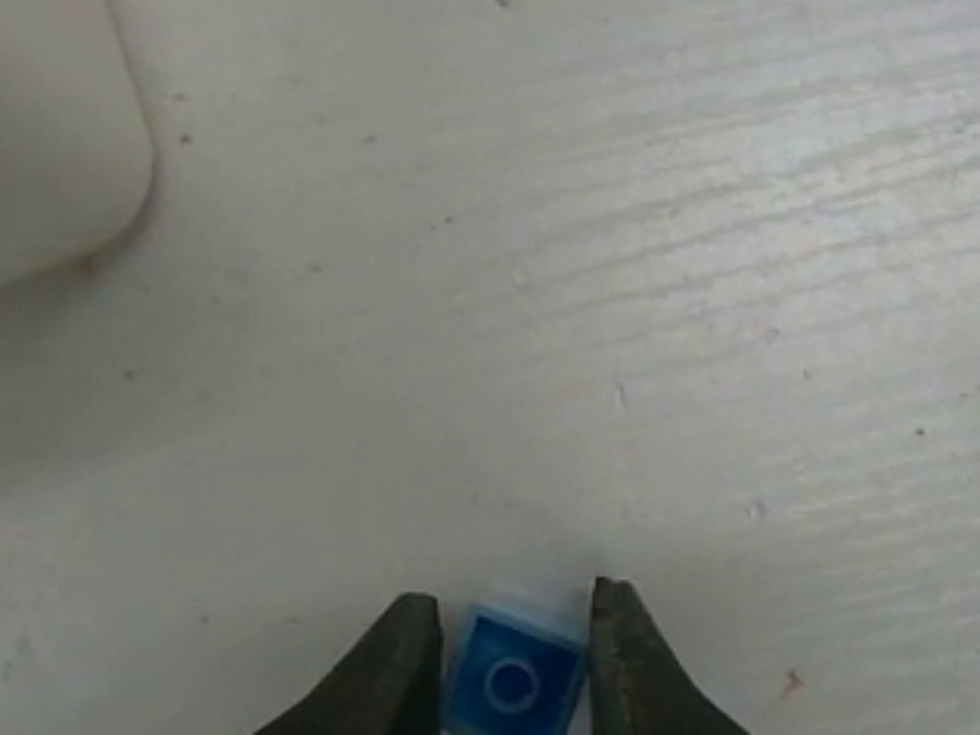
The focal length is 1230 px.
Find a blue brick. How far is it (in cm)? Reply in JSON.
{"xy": [516, 680], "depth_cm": 15.2}
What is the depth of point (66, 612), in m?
0.160
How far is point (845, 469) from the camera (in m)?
0.151
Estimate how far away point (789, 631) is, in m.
0.151
